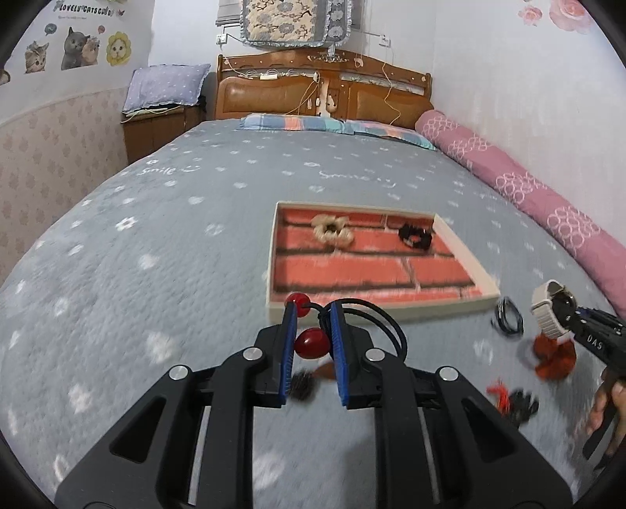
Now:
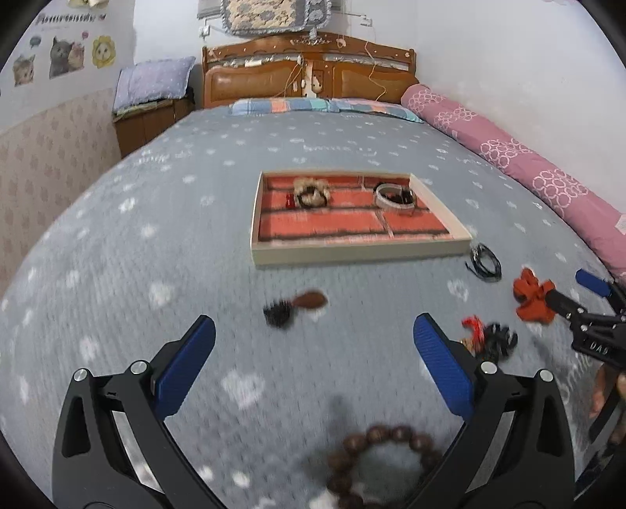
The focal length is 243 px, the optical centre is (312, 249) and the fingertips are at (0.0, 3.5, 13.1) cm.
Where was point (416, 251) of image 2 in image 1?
[444, 311]
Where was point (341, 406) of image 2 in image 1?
[365, 486]
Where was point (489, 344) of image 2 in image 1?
[512, 414]
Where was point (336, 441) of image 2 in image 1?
out of view
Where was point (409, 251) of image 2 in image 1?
[437, 311]
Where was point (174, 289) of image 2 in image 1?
[176, 341]
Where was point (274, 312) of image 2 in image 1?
[294, 383]
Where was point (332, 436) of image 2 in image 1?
out of view
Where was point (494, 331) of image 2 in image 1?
[516, 400]
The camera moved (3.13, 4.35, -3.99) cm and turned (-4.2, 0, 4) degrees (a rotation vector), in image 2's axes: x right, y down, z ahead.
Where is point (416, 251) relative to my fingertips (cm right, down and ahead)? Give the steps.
Match in image 1: (444, 311)
Lens distortion: too large to triangulate
Depth by eye ≈ 31.5 cm
Right of the camera ≈ 14.3 cm
Down from the camera ≈ 0.3 cm
From the fingertips = (right, down, depth) − fingertips = (14.3, 0.3, 31.5) − (0.0, 3.5, 13.1) = (14.3, -3.2, 18.4) cm
Between the fingers? no
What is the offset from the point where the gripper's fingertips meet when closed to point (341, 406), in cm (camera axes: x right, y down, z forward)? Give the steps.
Match in image 1: (365, 486)
Lens distortion: too large to triangulate
Depth by eye ≈ 17.6 cm
Right of the camera ≈ 2.4 cm
Down from the camera ≈ 13.4 cm
From the fingertips = (right, down, depth) − fingertips = (2.4, 13.4, 17.6) − (0.0, 3.5, 13.1) = (2.4, 9.9, 4.5) cm
Between the fingers? no
